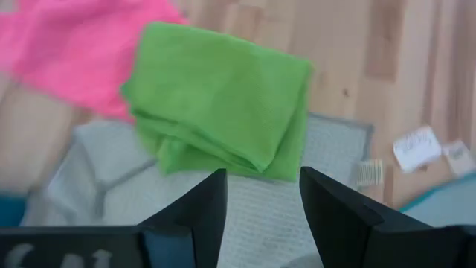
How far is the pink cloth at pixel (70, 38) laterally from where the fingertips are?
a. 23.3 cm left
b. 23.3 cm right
a.
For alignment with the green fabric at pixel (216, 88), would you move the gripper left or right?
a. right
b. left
b.
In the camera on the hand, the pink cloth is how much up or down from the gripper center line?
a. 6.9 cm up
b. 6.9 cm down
a.
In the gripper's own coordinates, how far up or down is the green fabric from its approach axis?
1.3 cm up
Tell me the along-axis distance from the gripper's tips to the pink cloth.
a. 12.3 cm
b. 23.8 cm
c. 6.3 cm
b.
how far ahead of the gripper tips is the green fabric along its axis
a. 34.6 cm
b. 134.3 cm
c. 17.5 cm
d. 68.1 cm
c.
